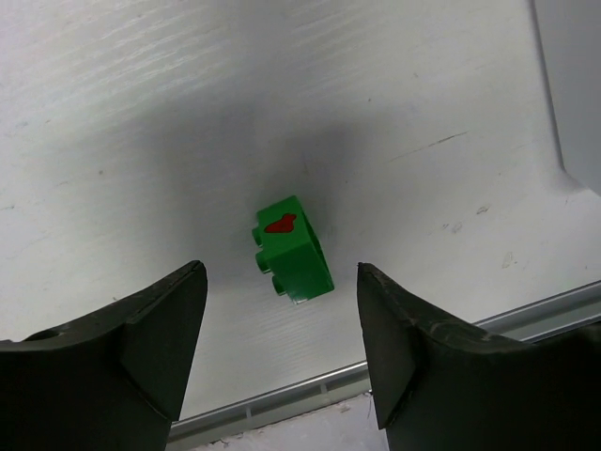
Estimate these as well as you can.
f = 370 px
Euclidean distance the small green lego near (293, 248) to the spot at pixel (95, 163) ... 3.2 in
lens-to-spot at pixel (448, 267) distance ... 8.3 in
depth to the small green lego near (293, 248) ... 5.5 in
